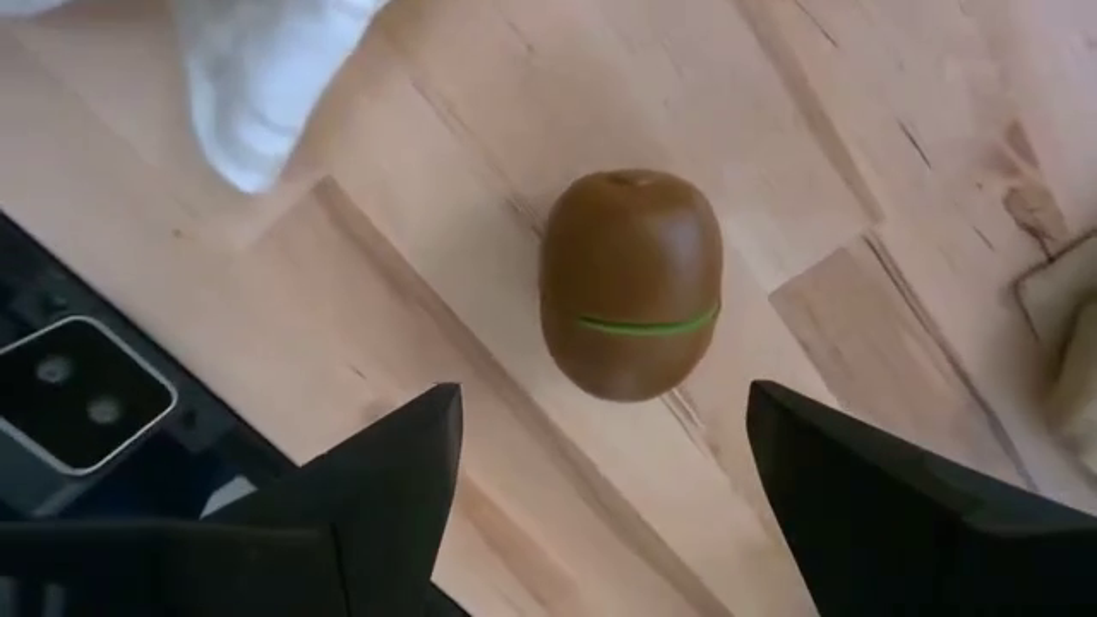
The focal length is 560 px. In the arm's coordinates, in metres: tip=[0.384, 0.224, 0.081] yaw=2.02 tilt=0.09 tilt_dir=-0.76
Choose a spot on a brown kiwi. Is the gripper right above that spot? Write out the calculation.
Brown kiwi: pixel (635, 247)
Going straight down, the gripper lands at: (613, 336)
Offset right in the picture ≈ 0.004 m
Offset up in the picture ≈ 0.022 m
Picture right, in the arm's axes = (cos(yaw), sin(yaw)) = (cos(2.02), sin(2.02)) = (-0.434, 0.901)
Picture up, in the arm's axes = (-sin(yaw), cos(yaw)) = (-0.901, -0.434)
Move = offset right × picture right + offset up × picture up = 0.004 × (-0.434, 0.901) + 0.022 × (-0.901, -0.434) = (-0.022, -0.006) m
Target = tip + move = (0.384, 0.224) + (-0.022, -0.006) = (0.362, 0.218) m
Length of the move = √((-0.022)² + (-0.006)²) = 0.023 m
Lined up (within 0.02 m)? 0.023 ≥ 0.02, so no
